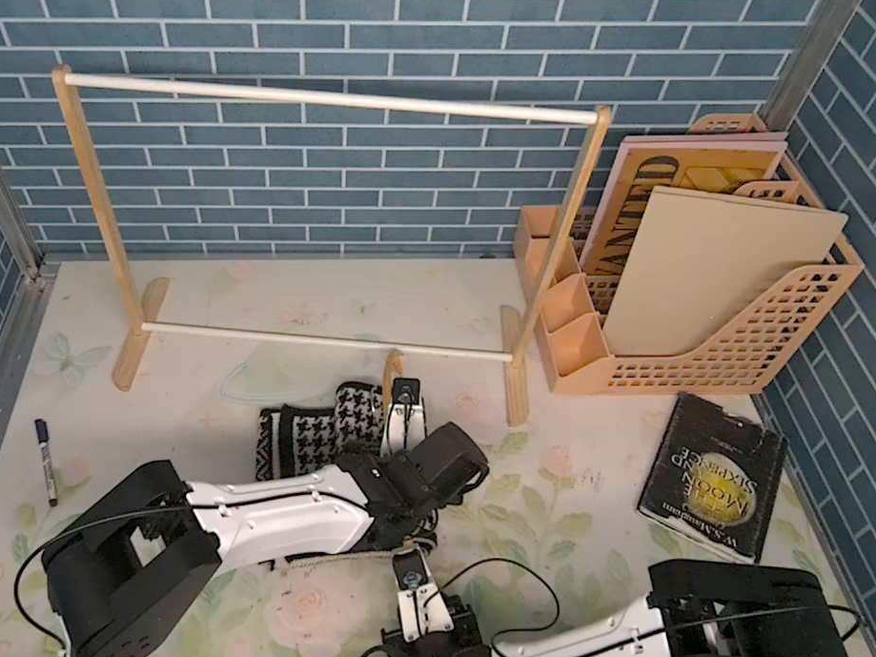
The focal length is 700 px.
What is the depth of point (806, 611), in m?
0.468
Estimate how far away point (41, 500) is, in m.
0.948
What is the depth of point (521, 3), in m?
0.920
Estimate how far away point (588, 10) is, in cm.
93.2
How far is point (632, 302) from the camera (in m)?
0.961
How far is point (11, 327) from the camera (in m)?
1.197
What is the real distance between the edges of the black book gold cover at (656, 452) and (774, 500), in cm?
15.8
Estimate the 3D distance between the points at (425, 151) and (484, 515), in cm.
55.4
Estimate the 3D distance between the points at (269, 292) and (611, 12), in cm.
66.1
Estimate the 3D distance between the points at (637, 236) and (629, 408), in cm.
26.9
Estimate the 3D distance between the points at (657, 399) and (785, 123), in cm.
44.7
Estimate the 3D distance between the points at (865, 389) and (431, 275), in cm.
62.5
